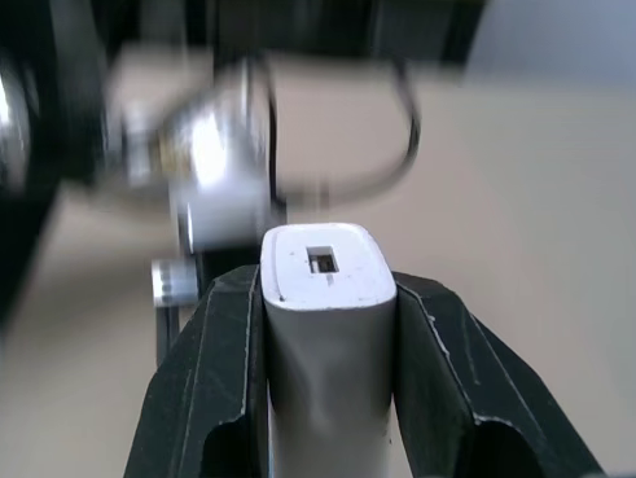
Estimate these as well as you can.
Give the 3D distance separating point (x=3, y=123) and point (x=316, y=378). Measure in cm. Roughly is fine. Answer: 25
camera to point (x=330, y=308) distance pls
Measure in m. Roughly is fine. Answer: 0.08
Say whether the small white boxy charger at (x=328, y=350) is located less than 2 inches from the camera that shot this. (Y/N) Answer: N.
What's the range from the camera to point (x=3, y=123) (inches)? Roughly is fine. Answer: 10
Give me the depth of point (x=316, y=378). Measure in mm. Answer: 83
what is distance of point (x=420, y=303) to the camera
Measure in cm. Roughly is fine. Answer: 8
